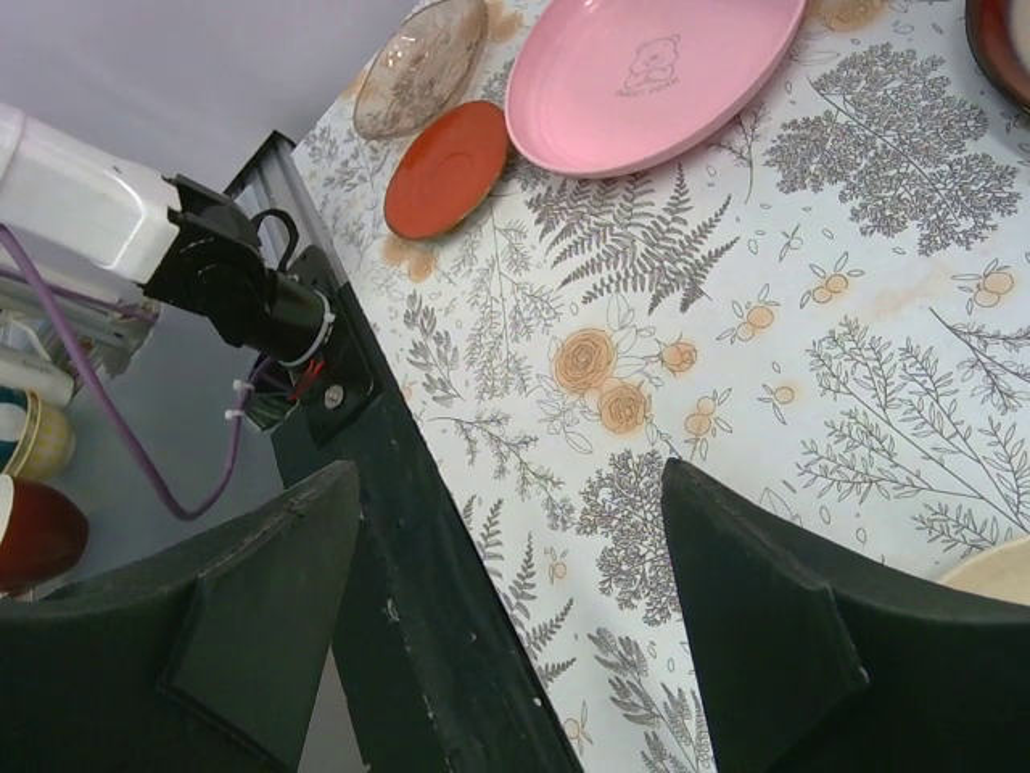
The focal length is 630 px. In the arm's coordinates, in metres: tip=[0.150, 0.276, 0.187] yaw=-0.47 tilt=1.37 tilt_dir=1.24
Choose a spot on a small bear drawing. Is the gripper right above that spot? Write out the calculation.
Small bear drawing: at (655, 55)
Spot straight below the gripper: (732, 580)
Offset right in the picture ≈ 0.003 m
Offset up in the picture ≈ 0.326 m
Picture right, in the arm's axes = (cos(yaw), sin(yaw)) = (cos(-0.47), sin(-0.47)) = (0.892, -0.453)
Picture up, in the arm's axes = (-sin(yaw), cos(yaw)) = (0.453, 0.892)
Move = offset right × picture right + offset up × picture up = 0.003 × (0.892, -0.453) + 0.326 × (0.453, 0.892) = (0.150, 0.289) m
Target = tip + move = (0.150, 0.276) + (0.150, 0.289) = (0.300, 0.565) m
Length of the move = √(0.150² + 0.289²) = 0.326 m
Lined up (within 0.02 m)? 0.326 ≥ 0.02, so no
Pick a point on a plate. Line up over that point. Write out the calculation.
Plate: at (620, 84)
Spot straight below the gripper: (732, 580)
Offset right in the picture ≈ -0.022 m
Offset up in the picture ≈ 0.315 m
Picture right, in the arm's axes = (cos(yaw), sin(yaw)) = (cos(-0.47), sin(-0.47)) = (0.892, -0.453)
Picture up, in the arm's axes = (-sin(yaw), cos(yaw)) = (0.453, 0.892)
Move = offset right × picture right + offset up × picture up = -0.022 × (0.892, -0.453) + 0.315 × (0.453, 0.892) = (0.123, 0.291) m
Target = tip + move = (0.150, 0.276) + (0.123, 0.291) = (0.273, 0.567) m
Length of the move = √(0.123² + 0.291²) = 0.316 m
Lined up before the move (within 0.02 m)? 0.316 ≥ 0.02, so no
